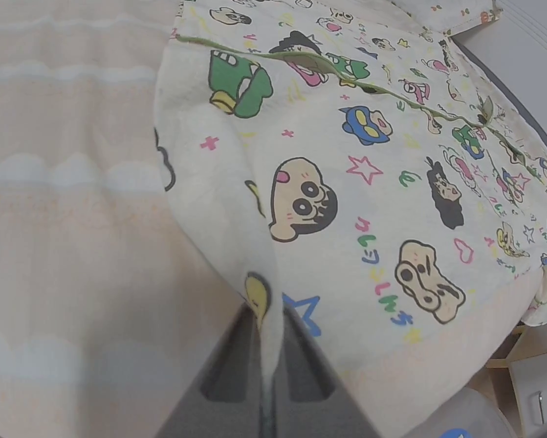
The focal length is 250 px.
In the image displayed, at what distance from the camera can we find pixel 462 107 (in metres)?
0.291

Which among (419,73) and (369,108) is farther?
(419,73)

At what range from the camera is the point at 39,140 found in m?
0.092

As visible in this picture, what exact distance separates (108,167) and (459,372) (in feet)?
0.734

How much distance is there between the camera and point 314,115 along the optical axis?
0.163 m

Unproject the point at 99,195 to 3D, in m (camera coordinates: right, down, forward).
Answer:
(-0.074, -0.008, 0.094)

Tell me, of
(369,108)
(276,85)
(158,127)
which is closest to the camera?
(158,127)

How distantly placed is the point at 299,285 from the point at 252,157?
6.7 centimetres

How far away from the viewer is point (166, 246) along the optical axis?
0.095 metres

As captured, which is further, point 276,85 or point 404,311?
point 276,85

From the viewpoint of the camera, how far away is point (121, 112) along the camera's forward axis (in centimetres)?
11.5

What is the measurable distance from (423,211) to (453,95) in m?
0.280

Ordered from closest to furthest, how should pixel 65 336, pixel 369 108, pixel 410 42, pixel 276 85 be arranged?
pixel 65 336 → pixel 276 85 → pixel 369 108 → pixel 410 42

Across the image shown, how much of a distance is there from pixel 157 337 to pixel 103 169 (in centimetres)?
7.5

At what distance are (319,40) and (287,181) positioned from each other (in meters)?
0.197

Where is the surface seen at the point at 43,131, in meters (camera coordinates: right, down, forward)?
(-0.117, -0.039, 0.094)

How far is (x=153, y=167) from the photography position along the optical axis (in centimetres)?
10.5

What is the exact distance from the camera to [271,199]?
0.396 ft

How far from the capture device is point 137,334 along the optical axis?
79 millimetres

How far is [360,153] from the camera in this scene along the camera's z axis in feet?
0.529

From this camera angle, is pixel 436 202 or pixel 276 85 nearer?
pixel 276 85

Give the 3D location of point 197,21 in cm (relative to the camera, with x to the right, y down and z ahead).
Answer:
(-6.4, -16.3, 16.7)

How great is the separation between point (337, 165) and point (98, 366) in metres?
0.150
